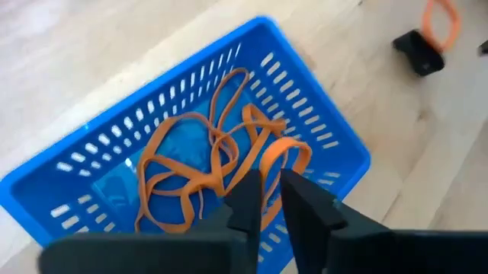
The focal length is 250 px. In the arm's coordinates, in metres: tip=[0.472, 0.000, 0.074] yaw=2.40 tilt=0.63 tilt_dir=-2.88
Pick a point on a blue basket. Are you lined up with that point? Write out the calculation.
Blue basket: pixel (69, 193)
Spot straight below the gripper: (226, 182)
Offset right in the image ~ -0.087 m
Offset up in the image ~ -0.006 m
Image right, in the arm's axes = (cos(yaw), sin(yaw)) = (cos(2.40), sin(2.40)) = (-0.737, 0.675)
Image up, in the arm's axes = (-sin(yaw), cos(yaw)) = (-0.675, -0.737)
Move = offset right * image right + offset up * image up = -0.087 * (-0.737, 0.675) + (-0.006) * (-0.675, -0.737) = (0.068, -0.054) m
Target = tip + move = (0.472, 0.000) + (0.068, -0.054) = (0.540, -0.054) m
Distance to move = sqrt(0.068**2 + (-0.054)**2) = 0.087 m
Lined up (within 0.02 m)? 0.087 >= 0.02, so no
